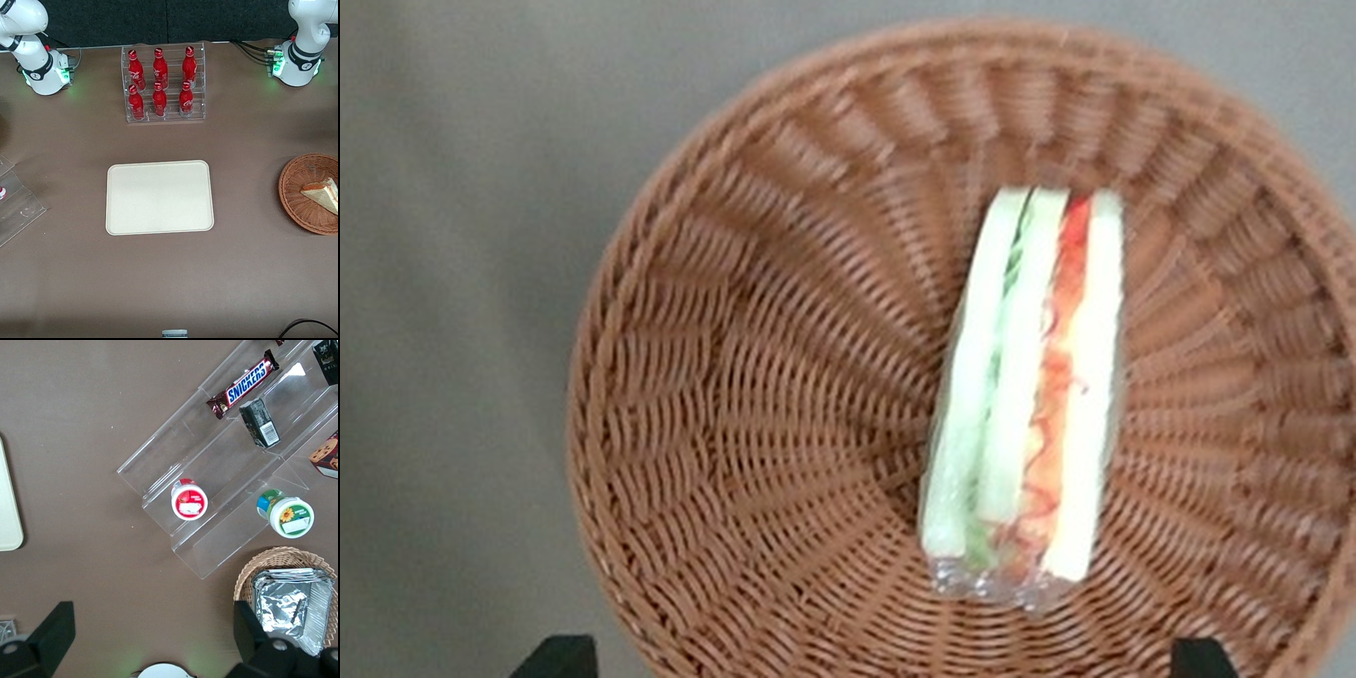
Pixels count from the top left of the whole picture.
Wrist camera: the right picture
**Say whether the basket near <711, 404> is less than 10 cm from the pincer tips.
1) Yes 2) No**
2

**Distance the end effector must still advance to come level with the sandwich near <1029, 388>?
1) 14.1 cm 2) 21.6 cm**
1

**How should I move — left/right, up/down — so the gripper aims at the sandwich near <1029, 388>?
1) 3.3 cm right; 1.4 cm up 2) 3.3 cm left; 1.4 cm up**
1

